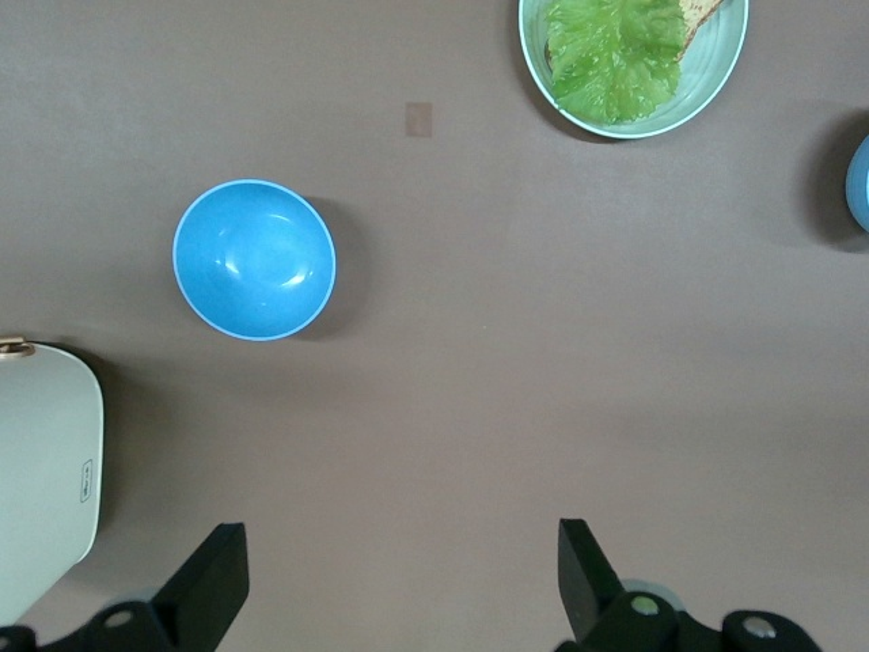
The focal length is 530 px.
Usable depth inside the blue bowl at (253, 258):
1.8 in
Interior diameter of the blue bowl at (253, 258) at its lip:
5.0 in
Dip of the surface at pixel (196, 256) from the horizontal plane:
62 degrees
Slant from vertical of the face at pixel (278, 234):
84 degrees
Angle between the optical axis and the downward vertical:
12 degrees
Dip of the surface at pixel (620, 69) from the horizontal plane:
4 degrees
